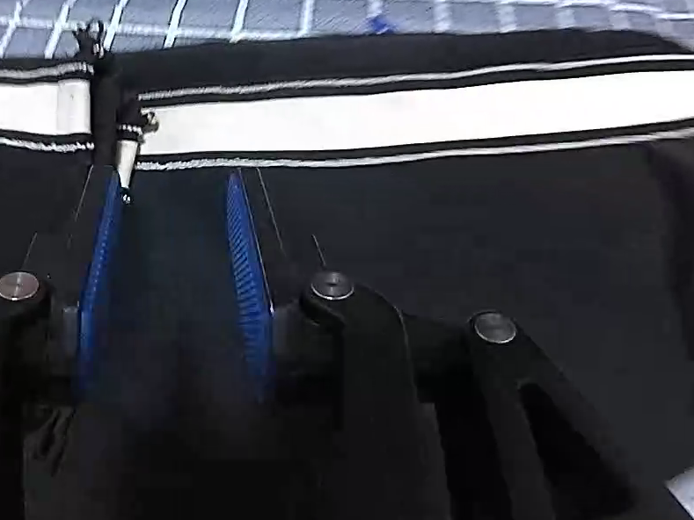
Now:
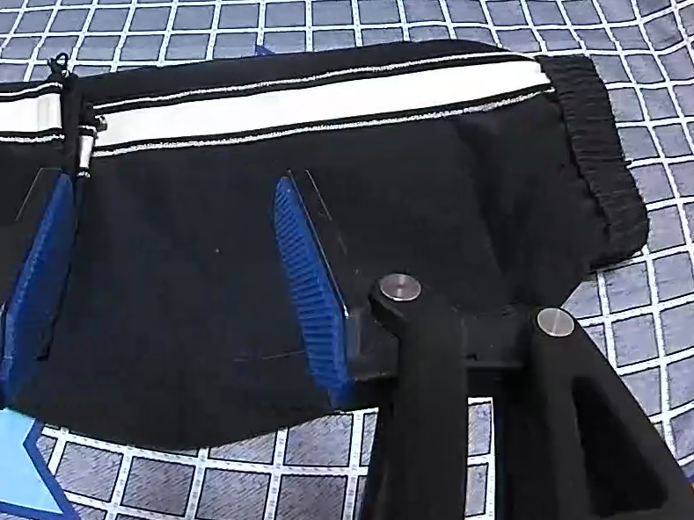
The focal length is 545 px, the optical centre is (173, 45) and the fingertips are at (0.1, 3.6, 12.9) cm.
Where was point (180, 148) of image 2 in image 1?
[266, 167]
